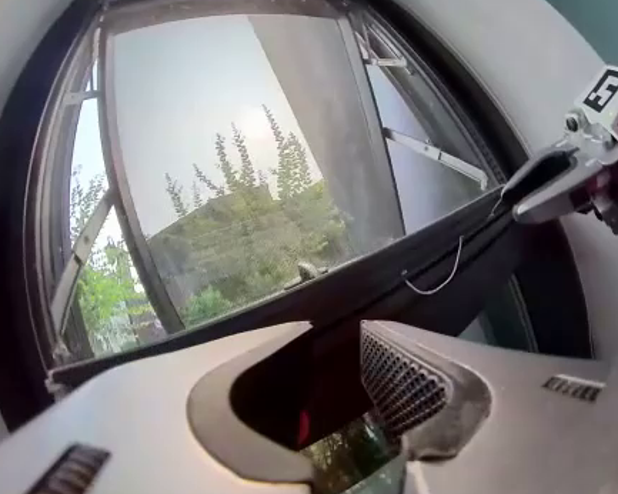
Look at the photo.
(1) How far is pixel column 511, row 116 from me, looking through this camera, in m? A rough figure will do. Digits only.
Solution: 0.26
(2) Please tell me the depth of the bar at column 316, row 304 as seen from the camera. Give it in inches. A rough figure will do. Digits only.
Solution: 7
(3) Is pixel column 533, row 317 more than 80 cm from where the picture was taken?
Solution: No.
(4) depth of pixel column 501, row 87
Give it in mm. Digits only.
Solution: 249
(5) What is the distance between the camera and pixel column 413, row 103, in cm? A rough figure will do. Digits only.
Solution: 43
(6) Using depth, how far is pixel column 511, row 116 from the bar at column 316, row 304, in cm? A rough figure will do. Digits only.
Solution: 49
